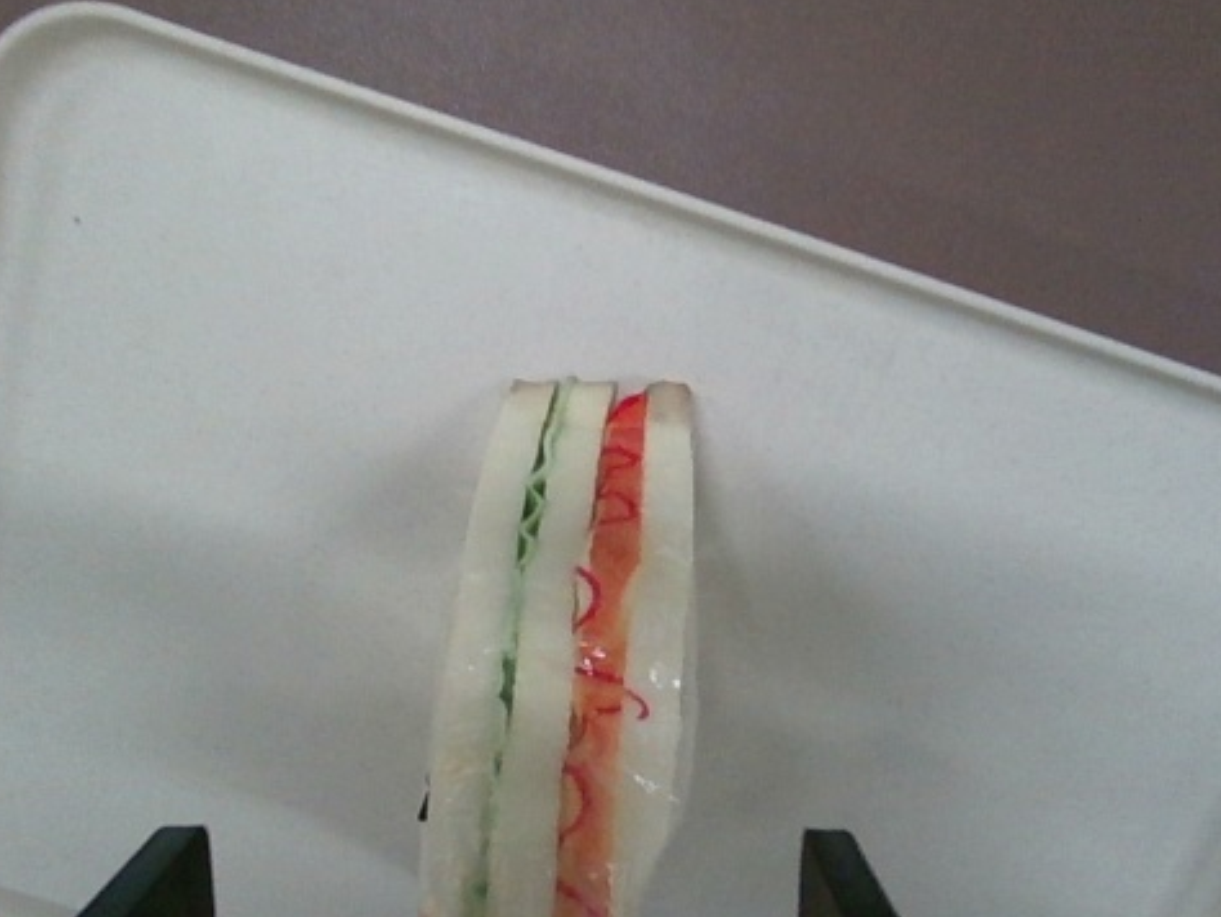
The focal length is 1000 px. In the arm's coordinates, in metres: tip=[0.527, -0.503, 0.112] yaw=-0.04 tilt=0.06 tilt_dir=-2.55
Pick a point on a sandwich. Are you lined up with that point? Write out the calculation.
Sandwich: at (560, 719)
Going straight down, the gripper lands at: (525, 797)
Offset right in the picture ≈ 0.006 m
Offset up in the picture ≈ 0.011 m
Picture right, in the arm's axes = (cos(yaw), sin(yaw)) = (cos(-0.04), sin(-0.04)) = (0.999, -0.040)
Picture up, in the arm's axes = (-sin(yaw), cos(yaw)) = (0.040, 0.999)
Move = offset right × picture right + offset up × picture up = 0.006 × (0.999, -0.040) + 0.011 × (0.040, 0.999) = (0.006, 0.011) m
New position = tip + move = (0.527, -0.503) + (0.006, 0.011) = (0.533, -0.492) m
Distance to move = √(0.006² + 0.011²) = 0.013 m
Lined up (within 0.02 m)? 0.013 < 0.02, so yes
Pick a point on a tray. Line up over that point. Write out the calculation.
Tray: at (142, 410)
Going straight down, the gripper lands at: (525, 797)
Offset right in the picture ≈ -0.111 m
Offset up in the picture ≈ 0.062 m
Picture right, in the arm's axes = (cos(yaw), sin(yaw)) = (cos(-0.04), sin(-0.04)) = (0.999, -0.040)
Picture up, in the arm's axes = (-sin(yaw), cos(yaw)) = (0.040, 0.999)
Move = offset right × picture right + offset up × picture up = -0.111 × (0.999, -0.040) + 0.062 × (0.040, 0.999) = (-0.108, 0.066) m
New position = tip + move = (0.527, -0.503) + (-0.108, 0.066) = (0.419, -0.437) m
Distance to move = √((-0.108)² + 0.066²) = 0.127 m
Already lined up (within 0.02 m)? 0.127 ≥ 0.02, so no
